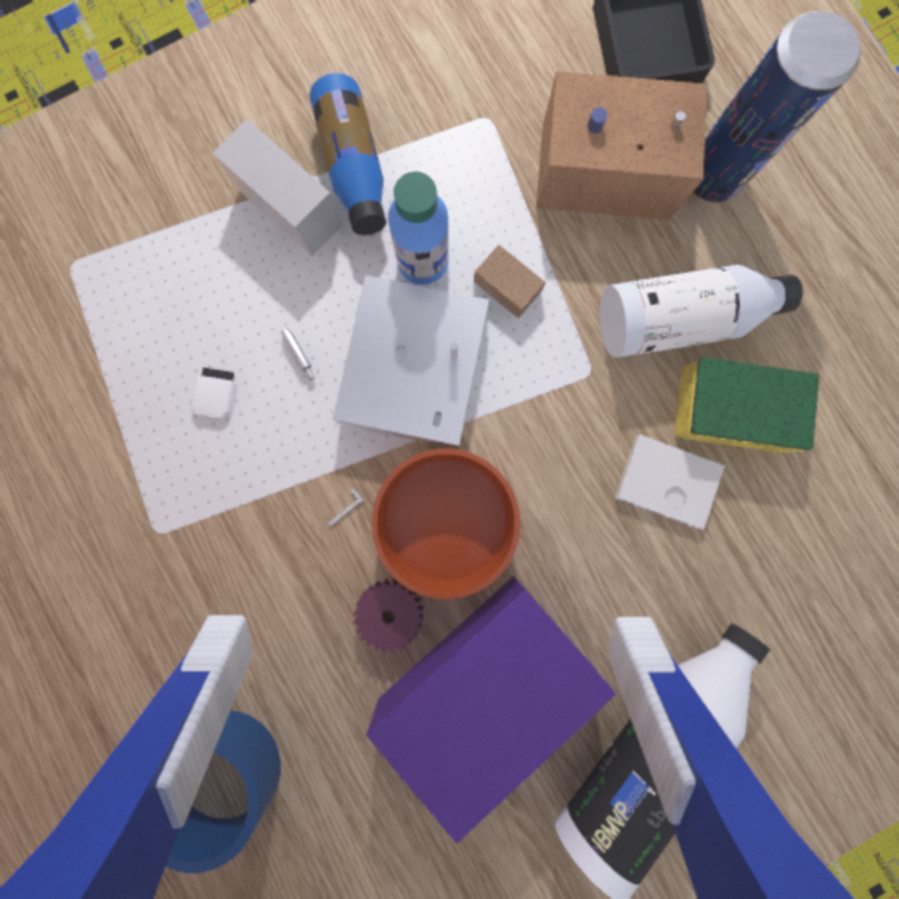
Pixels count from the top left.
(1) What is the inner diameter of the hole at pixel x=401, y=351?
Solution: roughly 0.4 inches
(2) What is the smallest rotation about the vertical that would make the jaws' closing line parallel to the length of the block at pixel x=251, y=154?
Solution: roughly 42°
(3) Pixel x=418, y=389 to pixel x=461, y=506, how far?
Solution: roughly 4.1 inches
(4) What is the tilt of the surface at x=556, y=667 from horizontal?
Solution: roughly 0°
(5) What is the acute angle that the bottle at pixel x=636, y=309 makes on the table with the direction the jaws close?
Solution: roughly 10°
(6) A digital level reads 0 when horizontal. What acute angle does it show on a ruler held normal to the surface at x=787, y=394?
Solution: roughly 90°
